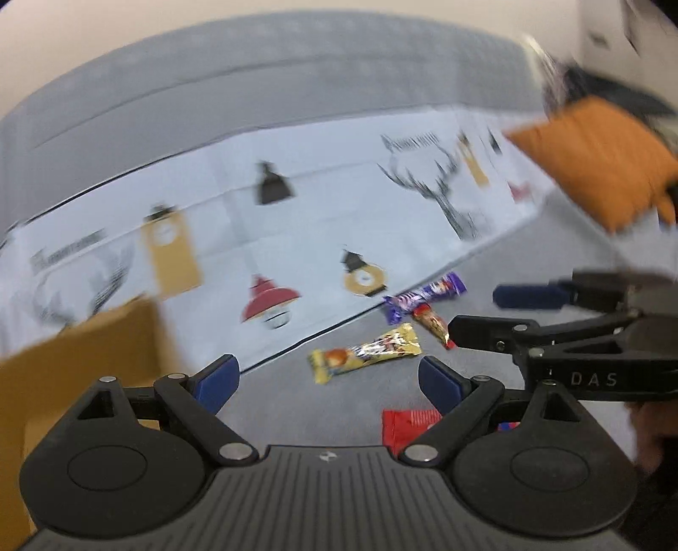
> Report the depth value at the red-orange bar at pixel [432, 324]. Give it in centimetres. Say it as you would aloud.
Thirty-seven centimetres
> how far is the red packet at pixel [407, 426] from the cardboard box at pixel [81, 360] in real life
Give it in centimetres. Say it as you would aloud.
Thirty-four centimetres
> Is the yellow snack bar at pixel [365, 352] in front of the white printed cloth at pixel [297, 221], as seen from the camera? (Y/N)
Y
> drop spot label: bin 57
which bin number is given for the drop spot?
the drop spot is bin 57.
> If you stretched a string from the surface at [430, 275] straight to the white printed cloth at pixel [297, 221], how long would it be, in centimetres? Say it as you would aloud.
Twenty-one centimetres
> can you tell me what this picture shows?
a black gripper with blue pads is held over a grey surface with some small wrapped snacks, a printed sheet, a cardboard box and a cushion.
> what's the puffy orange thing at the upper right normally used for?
it's a cushion, normally used for leaning or resting on.
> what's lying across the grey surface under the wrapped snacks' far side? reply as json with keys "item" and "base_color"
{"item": "printed cloth", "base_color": "white"}
